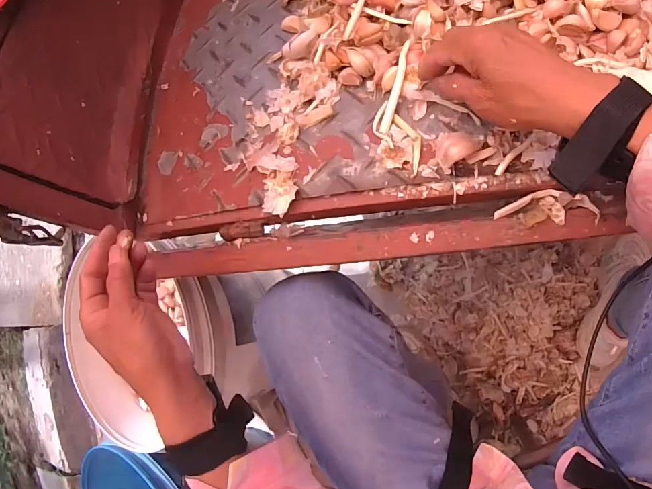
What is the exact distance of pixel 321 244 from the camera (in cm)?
33.8

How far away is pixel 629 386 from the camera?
262mm

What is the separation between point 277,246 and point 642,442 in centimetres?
35.3

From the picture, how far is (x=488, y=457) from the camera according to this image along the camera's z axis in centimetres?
36.4

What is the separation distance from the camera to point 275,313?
355mm

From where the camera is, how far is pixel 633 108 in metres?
0.168

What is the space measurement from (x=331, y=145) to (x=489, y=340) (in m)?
0.431

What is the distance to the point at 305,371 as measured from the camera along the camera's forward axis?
1.107ft

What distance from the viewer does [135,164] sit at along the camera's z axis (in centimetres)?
40.1

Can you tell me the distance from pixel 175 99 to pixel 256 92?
4.32 inches

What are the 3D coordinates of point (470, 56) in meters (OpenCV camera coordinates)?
(0.084, -0.117, 0.226)

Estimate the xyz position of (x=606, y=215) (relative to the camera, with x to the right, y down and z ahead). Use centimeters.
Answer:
(22.0, -2.3, 27.4)

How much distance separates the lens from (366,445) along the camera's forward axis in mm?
330

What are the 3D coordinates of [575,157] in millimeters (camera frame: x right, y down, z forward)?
(128, -47, 185)

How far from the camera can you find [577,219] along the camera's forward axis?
28.2cm

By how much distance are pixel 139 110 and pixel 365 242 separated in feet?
0.958

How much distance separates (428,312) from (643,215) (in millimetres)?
517

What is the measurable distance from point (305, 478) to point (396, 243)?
20.4cm
